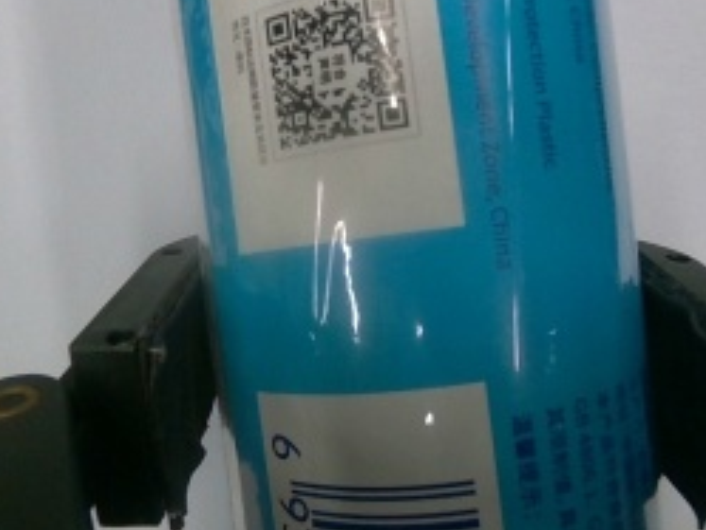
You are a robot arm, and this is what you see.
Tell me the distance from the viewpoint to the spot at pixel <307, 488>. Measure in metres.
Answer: Roughly 0.058 metres
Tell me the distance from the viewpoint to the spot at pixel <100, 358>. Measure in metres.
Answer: Roughly 0.064 metres
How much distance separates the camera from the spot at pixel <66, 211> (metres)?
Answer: Roughly 0.134 metres
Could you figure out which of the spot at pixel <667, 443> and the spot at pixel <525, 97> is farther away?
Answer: The spot at pixel <667, 443>
